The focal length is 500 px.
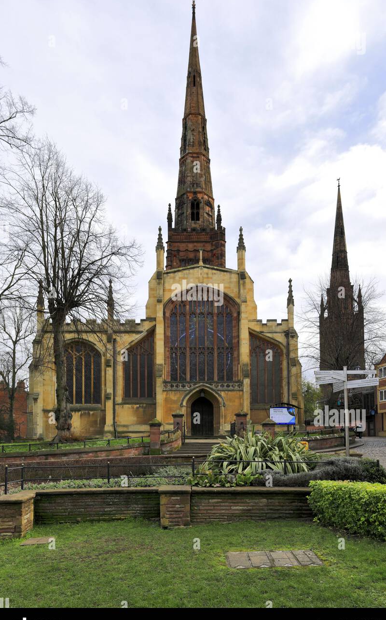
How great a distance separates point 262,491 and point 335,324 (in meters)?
27.1

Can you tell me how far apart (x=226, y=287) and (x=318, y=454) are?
2548 centimetres

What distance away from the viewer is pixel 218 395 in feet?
116

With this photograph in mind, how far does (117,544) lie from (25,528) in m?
2.15

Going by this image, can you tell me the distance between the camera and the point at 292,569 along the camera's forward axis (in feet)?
21.9

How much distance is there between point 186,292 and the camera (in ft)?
123

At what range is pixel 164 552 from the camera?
25.6 feet

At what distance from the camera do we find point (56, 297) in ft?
79.3

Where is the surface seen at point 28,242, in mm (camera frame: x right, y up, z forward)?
(-7791, 3168, 23653)

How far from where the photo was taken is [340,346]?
32.8 metres

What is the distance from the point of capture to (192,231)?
53.1m

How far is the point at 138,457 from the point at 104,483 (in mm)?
8527

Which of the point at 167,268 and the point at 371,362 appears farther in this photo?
the point at 167,268

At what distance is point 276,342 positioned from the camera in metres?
37.0

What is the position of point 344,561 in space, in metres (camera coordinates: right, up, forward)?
(2.14, -3.56, 7.00)

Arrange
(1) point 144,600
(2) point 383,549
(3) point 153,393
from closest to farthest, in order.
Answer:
(1) point 144,600
(2) point 383,549
(3) point 153,393

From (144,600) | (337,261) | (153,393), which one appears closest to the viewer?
(144,600)

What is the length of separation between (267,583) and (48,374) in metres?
31.3

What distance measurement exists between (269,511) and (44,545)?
14.1 ft

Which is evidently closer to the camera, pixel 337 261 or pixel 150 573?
pixel 150 573

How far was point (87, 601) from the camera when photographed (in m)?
5.81

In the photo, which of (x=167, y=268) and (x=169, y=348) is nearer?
(x=169, y=348)

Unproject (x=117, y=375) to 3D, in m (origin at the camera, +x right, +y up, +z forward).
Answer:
(-5.46, -4.78, 36.22)
